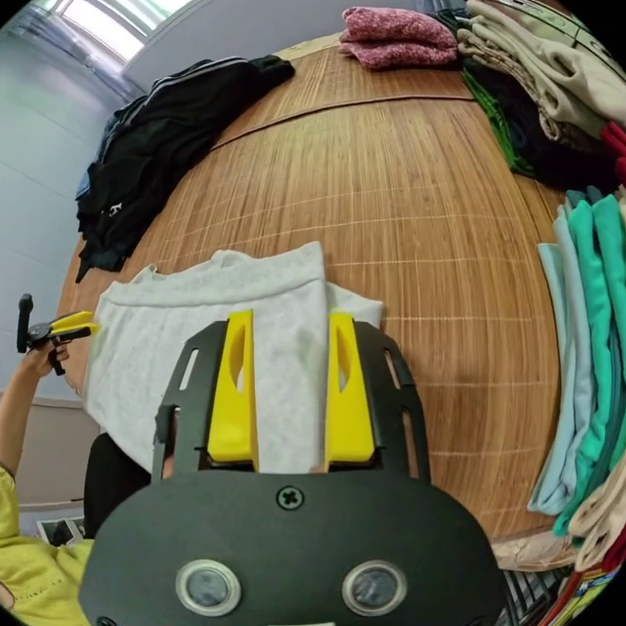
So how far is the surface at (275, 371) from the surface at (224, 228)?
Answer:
31 centimetres.
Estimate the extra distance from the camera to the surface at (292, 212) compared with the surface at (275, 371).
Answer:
11 centimetres.
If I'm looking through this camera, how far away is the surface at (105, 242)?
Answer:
59 centimetres.
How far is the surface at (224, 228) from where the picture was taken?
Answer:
42 centimetres.
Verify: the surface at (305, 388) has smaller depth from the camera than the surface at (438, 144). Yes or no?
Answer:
Yes.
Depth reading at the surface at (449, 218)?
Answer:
27 centimetres.
